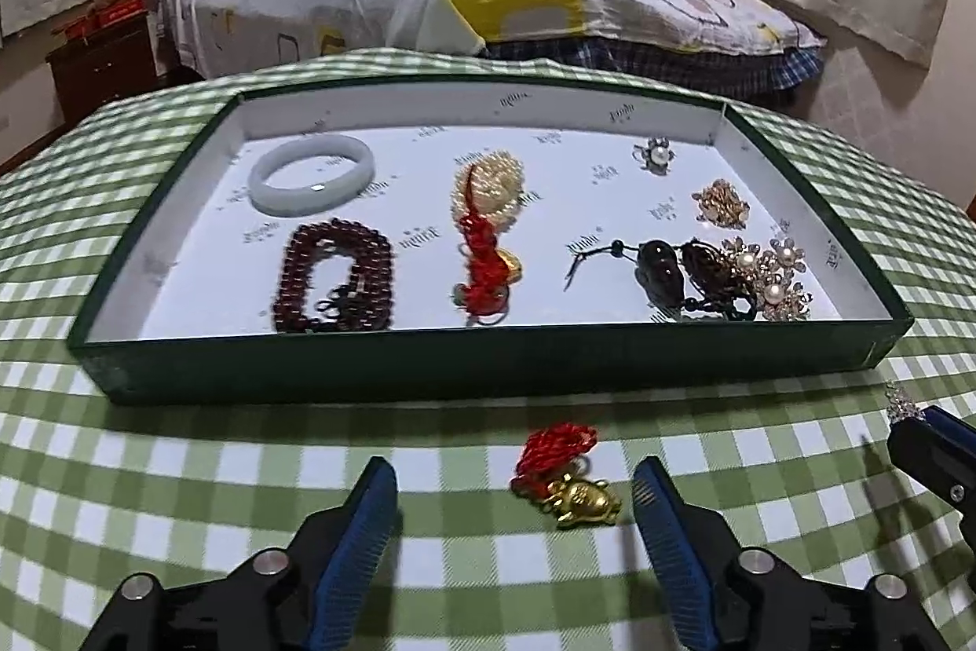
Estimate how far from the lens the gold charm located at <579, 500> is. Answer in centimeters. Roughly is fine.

13

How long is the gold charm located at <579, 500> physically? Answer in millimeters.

22

